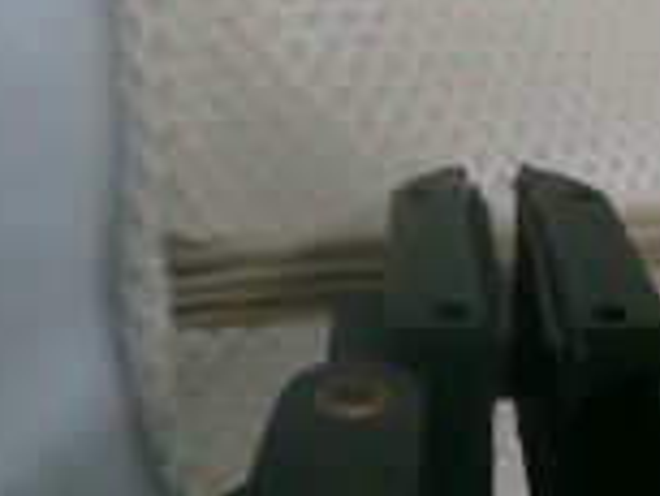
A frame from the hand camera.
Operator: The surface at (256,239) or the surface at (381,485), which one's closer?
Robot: The surface at (381,485)
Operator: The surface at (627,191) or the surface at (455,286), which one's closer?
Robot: The surface at (455,286)
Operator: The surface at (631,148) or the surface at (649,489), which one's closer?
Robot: The surface at (649,489)
